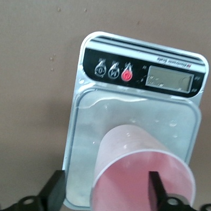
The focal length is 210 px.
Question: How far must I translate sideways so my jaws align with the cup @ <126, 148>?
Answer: Right: 0.015 m.

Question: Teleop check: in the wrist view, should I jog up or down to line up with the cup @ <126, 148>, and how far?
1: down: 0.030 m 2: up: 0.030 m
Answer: 2: up: 0.030 m

